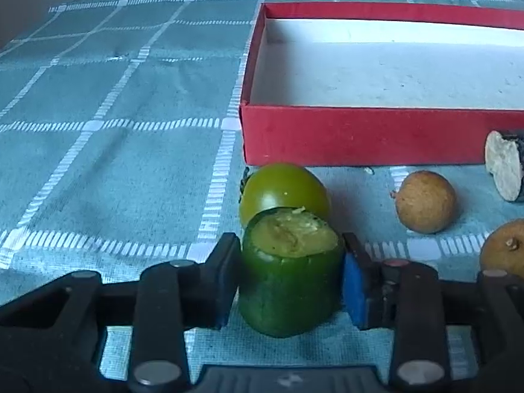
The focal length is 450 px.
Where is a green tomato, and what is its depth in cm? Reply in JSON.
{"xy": [271, 186], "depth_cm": 16.3}
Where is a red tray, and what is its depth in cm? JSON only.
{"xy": [340, 83], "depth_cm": 29.9}
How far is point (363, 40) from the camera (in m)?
0.369
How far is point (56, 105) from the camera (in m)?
0.293
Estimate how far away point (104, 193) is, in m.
0.207
